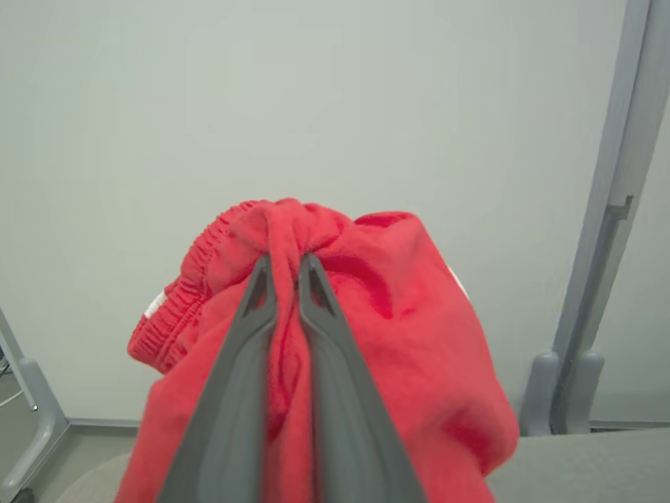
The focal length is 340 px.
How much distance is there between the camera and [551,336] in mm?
582

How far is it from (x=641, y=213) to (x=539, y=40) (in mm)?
279

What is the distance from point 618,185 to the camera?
19.16 inches

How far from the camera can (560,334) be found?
1.911 ft

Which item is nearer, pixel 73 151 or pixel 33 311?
pixel 73 151

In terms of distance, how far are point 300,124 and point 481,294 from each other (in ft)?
1.212

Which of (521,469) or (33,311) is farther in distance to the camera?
(33,311)

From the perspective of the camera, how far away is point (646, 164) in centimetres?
47.0

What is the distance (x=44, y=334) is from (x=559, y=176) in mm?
893

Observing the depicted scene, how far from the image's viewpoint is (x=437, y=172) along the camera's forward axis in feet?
1.547

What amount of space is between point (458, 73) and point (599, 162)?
0.223 meters

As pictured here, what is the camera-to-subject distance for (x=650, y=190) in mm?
484

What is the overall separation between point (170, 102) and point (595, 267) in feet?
2.146

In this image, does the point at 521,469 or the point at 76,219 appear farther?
the point at 76,219

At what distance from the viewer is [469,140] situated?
17.92 inches

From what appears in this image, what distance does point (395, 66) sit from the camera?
16.43 inches

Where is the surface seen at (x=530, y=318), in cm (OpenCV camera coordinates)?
(30.5, 10.4, 56.7)

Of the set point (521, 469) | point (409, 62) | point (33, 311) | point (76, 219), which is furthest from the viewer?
point (33, 311)

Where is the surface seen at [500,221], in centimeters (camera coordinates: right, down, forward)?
(23.0, -4.2, 50.1)

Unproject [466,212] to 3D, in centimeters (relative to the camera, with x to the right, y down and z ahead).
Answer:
(18.2, -5.5, 49.5)

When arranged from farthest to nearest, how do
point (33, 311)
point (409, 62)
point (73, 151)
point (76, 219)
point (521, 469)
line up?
point (33, 311), point (76, 219), point (73, 151), point (409, 62), point (521, 469)

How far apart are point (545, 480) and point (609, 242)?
0.377 metres

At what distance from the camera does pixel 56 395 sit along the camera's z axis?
0.656 metres
